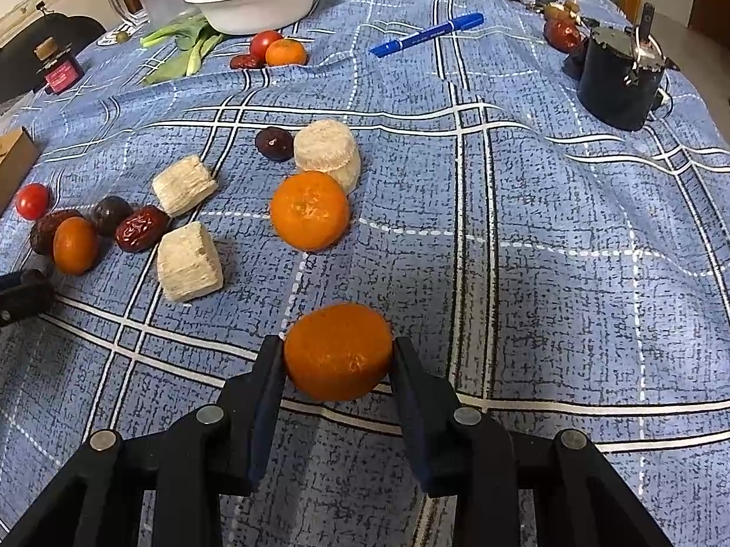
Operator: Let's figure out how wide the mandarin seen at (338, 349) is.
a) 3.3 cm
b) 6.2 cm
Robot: a)
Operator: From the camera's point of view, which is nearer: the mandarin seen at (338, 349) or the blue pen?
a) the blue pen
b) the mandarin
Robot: b)
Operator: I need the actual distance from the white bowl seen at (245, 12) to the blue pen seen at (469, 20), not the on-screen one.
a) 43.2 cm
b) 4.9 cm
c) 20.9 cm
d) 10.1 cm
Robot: c)
